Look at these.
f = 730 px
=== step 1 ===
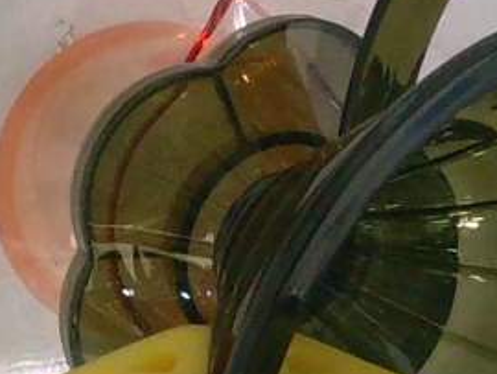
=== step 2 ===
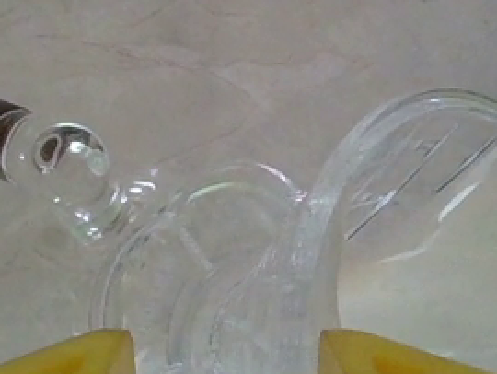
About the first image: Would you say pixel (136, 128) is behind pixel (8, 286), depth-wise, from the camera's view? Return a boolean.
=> false
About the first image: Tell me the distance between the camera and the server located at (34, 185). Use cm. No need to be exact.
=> 24cm
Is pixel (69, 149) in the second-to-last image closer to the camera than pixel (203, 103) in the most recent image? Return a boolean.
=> true
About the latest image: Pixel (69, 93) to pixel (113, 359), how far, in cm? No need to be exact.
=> 23cm
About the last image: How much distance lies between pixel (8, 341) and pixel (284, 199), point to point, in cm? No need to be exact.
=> 14cm
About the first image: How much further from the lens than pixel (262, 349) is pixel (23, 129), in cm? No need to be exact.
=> 16cm
